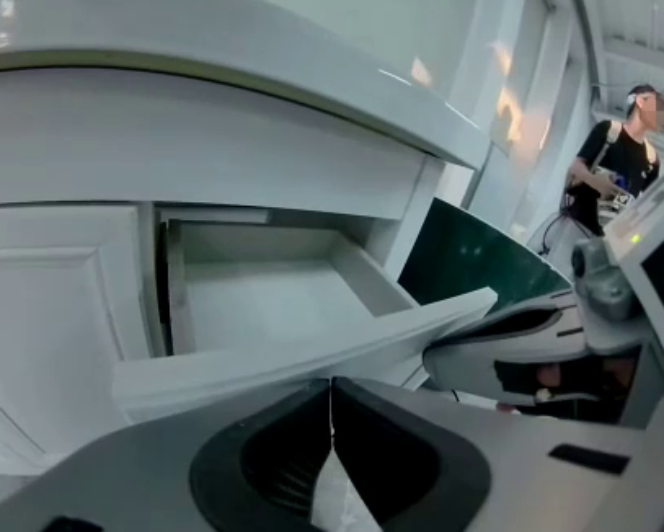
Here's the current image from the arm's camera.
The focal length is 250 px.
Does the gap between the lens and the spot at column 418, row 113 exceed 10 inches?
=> No.
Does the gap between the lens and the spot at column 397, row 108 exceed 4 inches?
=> Yes.
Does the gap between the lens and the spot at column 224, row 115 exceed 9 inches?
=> No.
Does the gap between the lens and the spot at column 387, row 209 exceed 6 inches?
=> Yes.
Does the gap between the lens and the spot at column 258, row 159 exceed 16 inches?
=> No.
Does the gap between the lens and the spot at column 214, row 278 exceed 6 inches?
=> Yes.
